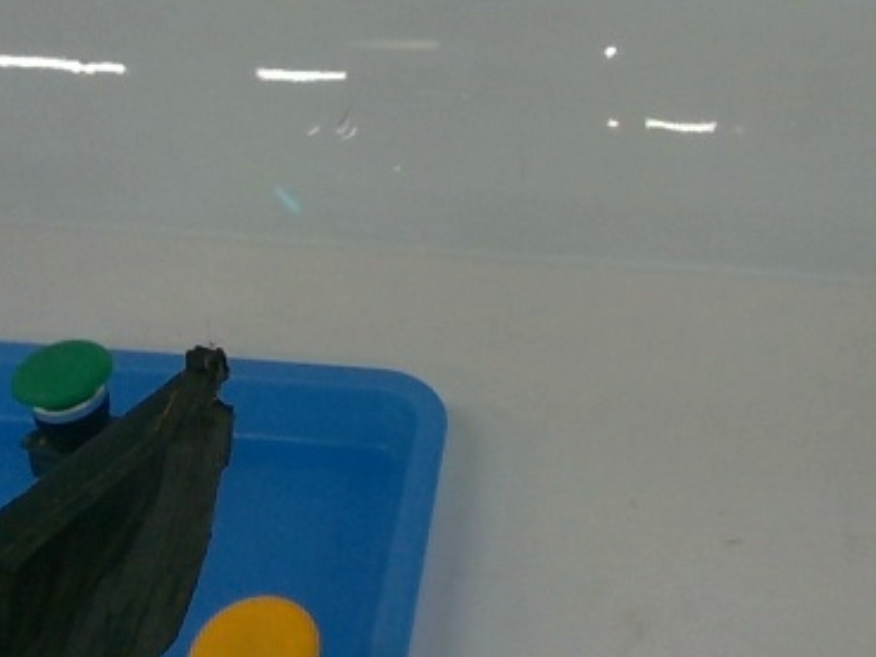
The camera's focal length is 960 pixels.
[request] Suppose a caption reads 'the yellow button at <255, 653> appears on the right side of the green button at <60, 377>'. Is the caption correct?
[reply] Yes
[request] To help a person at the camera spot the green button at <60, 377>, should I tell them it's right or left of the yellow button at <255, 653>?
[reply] Left
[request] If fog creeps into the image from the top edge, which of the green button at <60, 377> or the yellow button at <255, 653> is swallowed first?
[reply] The green button
